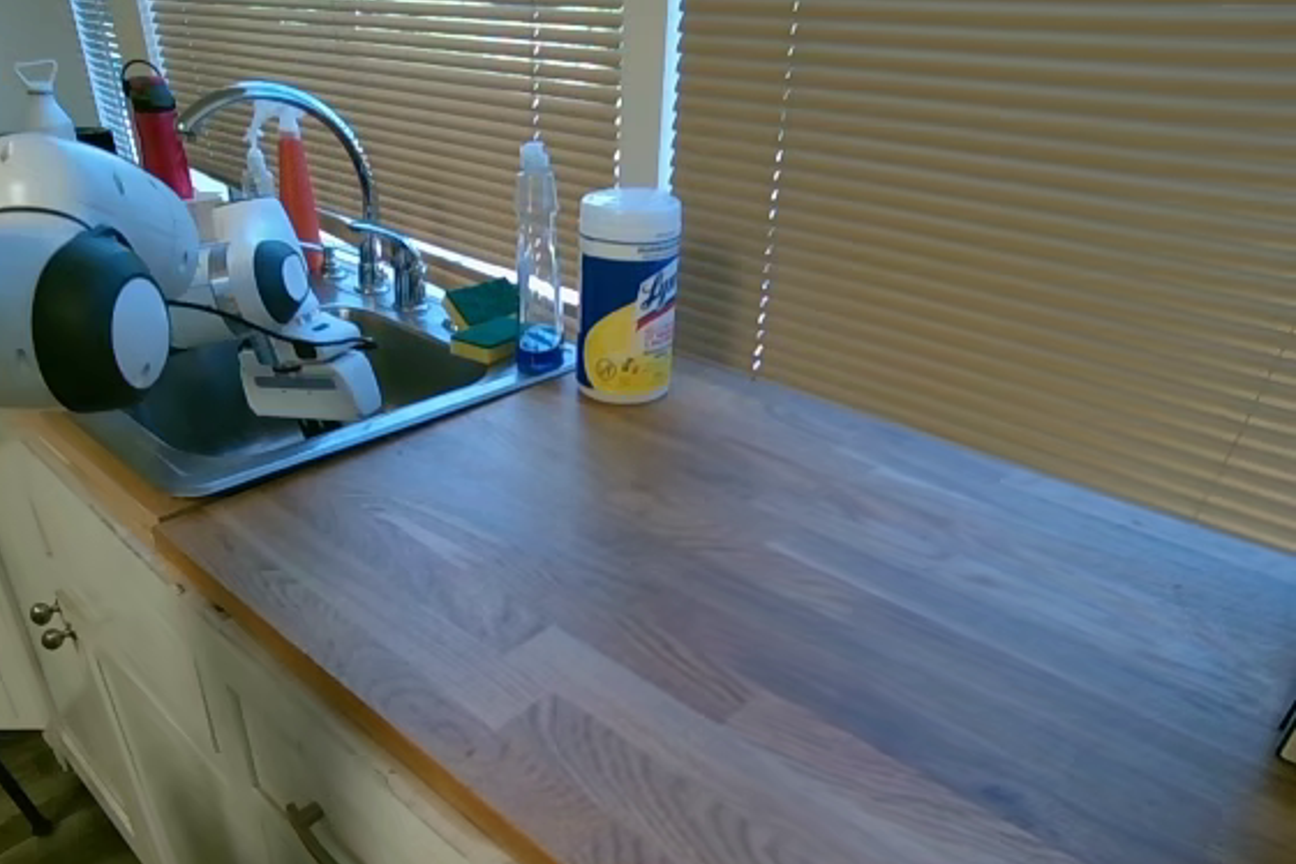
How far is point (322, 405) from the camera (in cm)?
106.0
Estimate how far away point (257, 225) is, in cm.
93.7
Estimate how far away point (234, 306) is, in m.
0.903
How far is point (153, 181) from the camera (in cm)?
67.9
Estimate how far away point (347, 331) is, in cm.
101.9
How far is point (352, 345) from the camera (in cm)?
101.8
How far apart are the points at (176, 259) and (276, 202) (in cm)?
31.5
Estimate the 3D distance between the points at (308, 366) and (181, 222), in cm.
33.1
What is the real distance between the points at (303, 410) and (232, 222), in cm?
22.9
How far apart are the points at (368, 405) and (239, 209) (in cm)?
24.1
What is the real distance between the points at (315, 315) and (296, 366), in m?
0.062
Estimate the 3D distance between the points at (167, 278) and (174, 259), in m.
0.015
